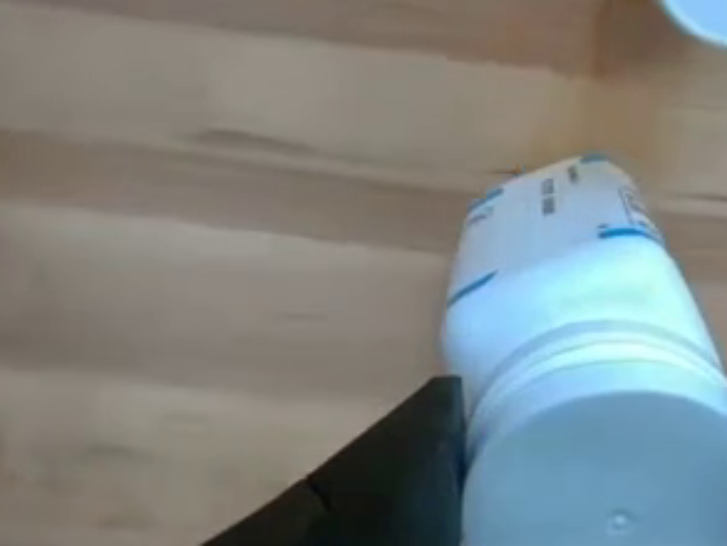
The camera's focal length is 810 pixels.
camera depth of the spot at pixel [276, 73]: 18 cm
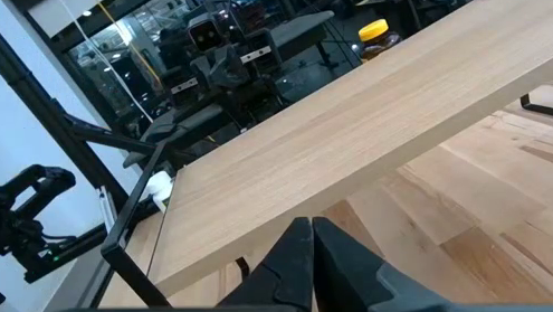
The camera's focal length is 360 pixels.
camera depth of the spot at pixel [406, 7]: 244 cm
